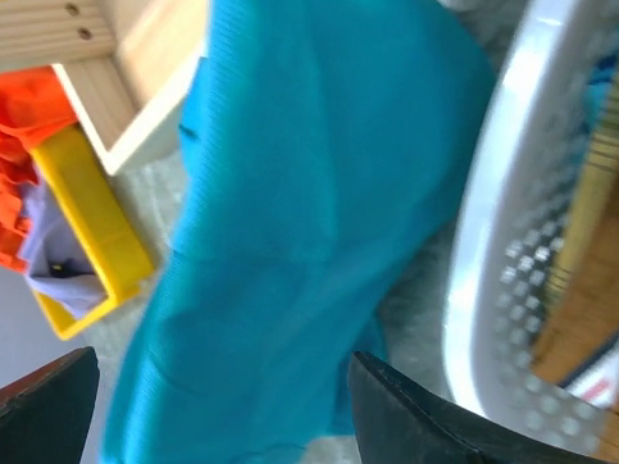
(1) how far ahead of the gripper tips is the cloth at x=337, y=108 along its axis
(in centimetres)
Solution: Roughly 6.0cm.
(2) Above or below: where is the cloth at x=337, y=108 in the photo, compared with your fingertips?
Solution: Above.
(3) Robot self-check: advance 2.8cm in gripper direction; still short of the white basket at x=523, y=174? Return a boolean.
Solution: True
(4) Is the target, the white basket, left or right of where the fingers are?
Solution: Right.
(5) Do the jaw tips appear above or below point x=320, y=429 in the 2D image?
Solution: Above.
